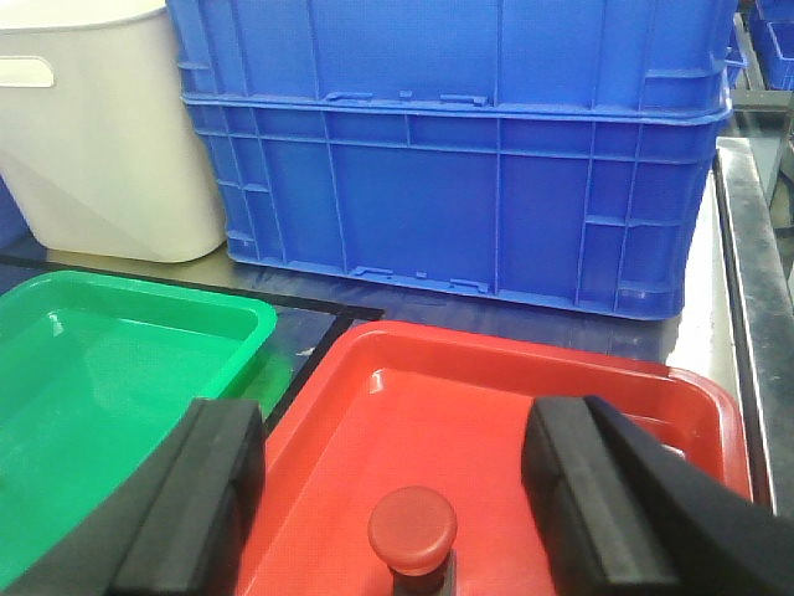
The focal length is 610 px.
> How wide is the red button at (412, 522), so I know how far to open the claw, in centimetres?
3.7 centimetres
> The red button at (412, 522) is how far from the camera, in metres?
0.264 metres
